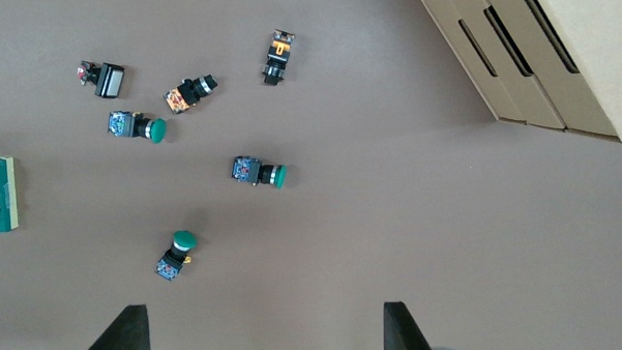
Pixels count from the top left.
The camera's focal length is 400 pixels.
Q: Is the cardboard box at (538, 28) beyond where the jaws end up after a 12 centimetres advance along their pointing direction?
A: Yes
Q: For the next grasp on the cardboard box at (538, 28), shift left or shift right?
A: Right
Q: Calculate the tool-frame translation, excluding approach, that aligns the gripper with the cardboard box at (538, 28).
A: Right by 23.9 centimetres and up by 16.0 centimetres
